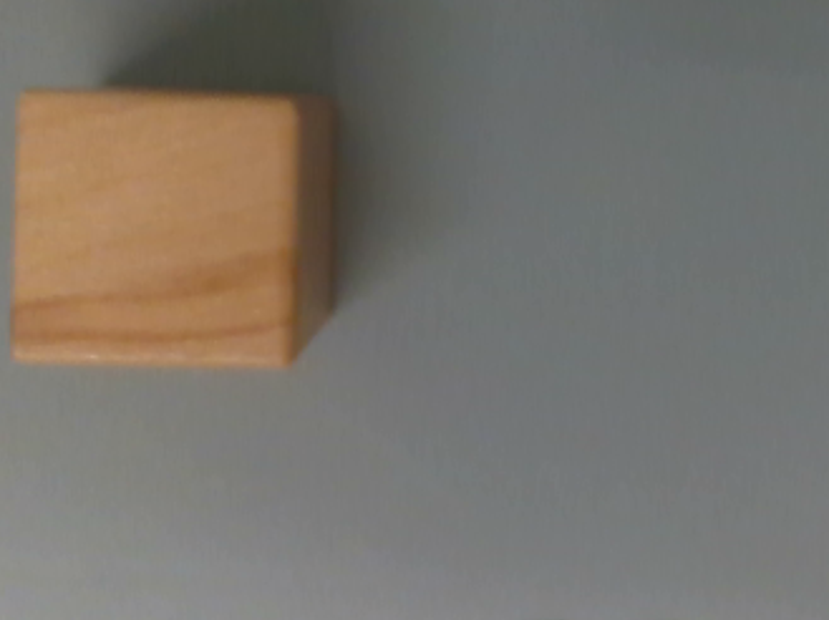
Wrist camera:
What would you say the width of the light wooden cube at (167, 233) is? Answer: About 5.6 cm
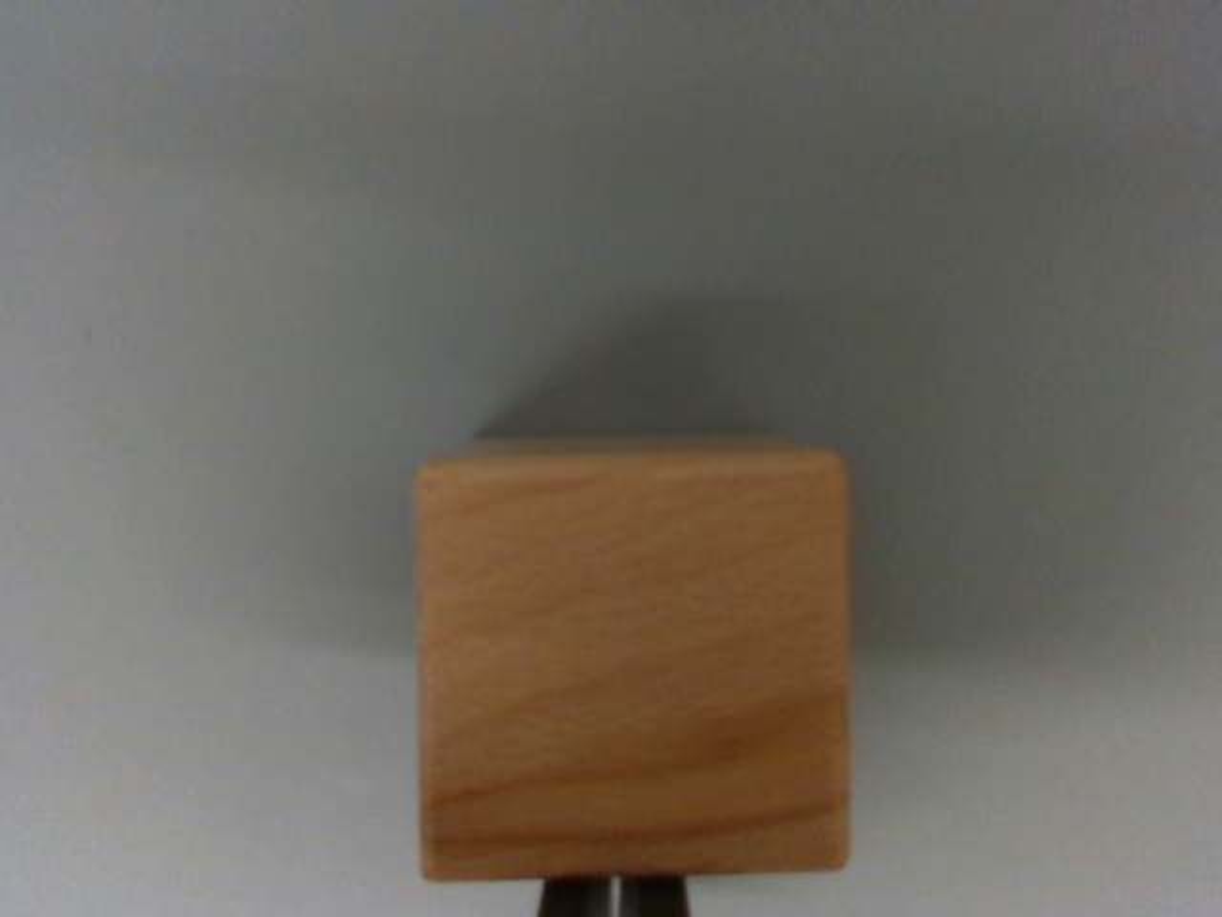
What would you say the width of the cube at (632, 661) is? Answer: About 4.3 cm
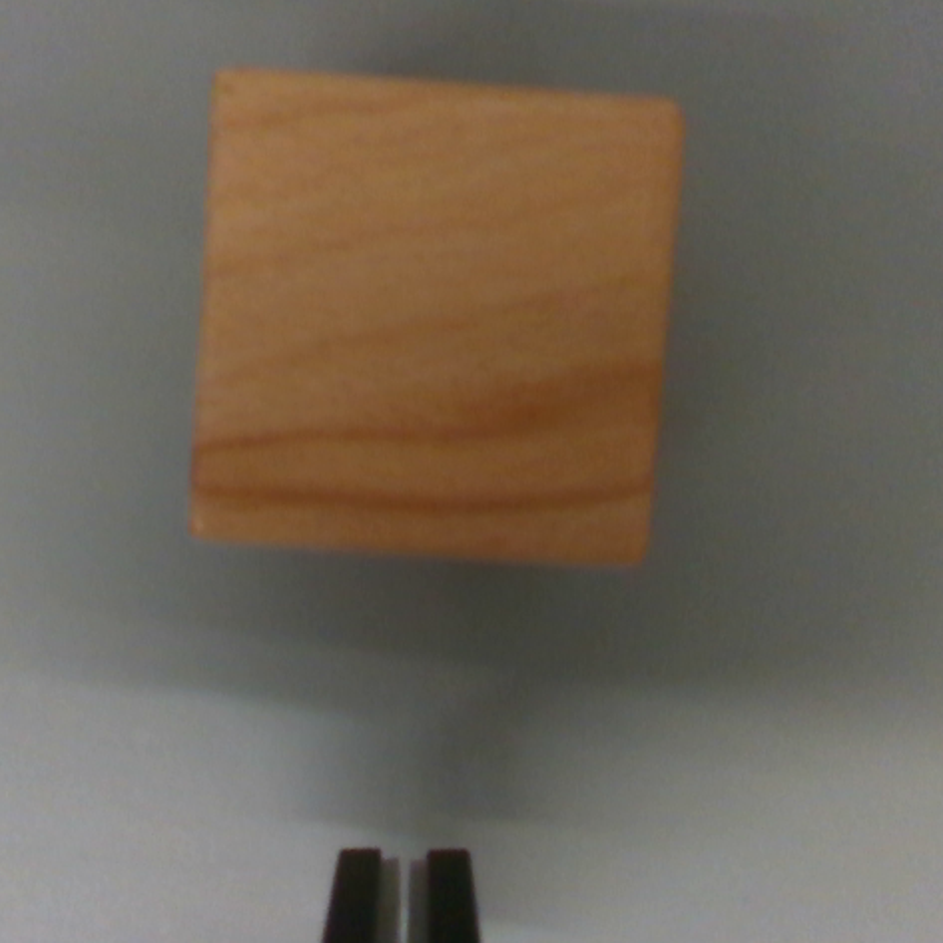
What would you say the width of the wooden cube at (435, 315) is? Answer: About 4.4 cm
